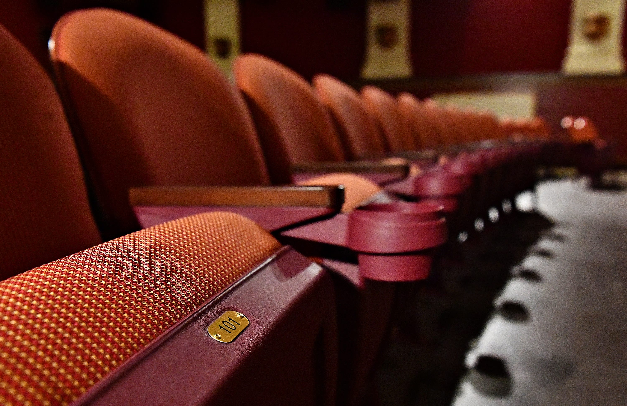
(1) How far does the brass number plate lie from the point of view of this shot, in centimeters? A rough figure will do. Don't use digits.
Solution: forty-six centimetres
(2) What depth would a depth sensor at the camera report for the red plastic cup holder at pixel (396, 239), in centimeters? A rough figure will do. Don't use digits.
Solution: sixty-one centimetres
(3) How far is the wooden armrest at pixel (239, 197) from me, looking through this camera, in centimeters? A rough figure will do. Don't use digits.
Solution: seventy-three centimetres
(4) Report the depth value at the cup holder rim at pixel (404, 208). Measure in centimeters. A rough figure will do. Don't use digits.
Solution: sixty-eight centimetres
